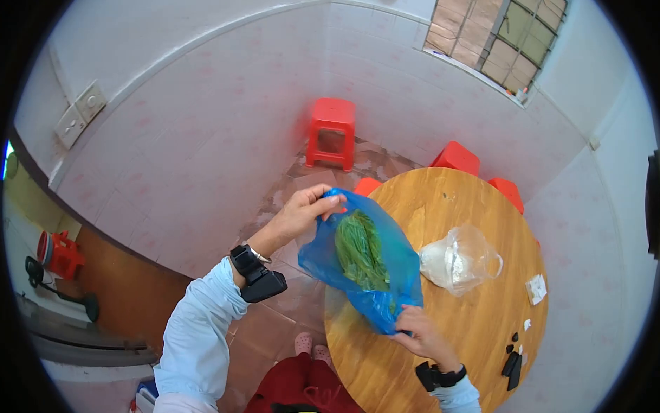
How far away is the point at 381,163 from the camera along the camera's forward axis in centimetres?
178.1

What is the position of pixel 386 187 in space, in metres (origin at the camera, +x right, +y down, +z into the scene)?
(0.222, -0.073, 0.832)

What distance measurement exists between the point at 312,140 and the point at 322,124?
214 millimetres

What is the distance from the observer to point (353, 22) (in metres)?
1.02

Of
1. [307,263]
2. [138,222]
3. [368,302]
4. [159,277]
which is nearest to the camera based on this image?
[368,302]

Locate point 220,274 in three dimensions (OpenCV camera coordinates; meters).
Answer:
(-0.156, 0.098, 0.271)

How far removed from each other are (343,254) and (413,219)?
31.7 cm

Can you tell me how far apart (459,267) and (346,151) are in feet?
3.79

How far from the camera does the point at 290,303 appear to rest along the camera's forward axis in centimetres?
117.8

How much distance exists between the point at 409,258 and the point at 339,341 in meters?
0.32

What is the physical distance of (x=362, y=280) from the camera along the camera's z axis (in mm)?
563

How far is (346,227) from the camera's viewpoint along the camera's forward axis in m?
0.63

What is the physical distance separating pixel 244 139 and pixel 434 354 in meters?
1.15

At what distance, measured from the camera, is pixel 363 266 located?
1.880 feet

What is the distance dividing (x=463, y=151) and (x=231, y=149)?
5.047 ft

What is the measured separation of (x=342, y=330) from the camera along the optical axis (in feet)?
1.83

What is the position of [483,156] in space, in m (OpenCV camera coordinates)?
(1.210, -0.398, 1.369)

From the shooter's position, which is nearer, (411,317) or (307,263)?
(411,317)

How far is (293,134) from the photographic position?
1.56 metres

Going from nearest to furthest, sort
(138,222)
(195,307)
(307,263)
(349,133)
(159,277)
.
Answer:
(195,307) < (307,263) < (138,222) < (159,277) < (349,133)

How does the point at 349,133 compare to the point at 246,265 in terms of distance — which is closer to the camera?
the point at 246,265

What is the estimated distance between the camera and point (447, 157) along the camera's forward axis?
50.44 inches

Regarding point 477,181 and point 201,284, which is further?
point 477,181
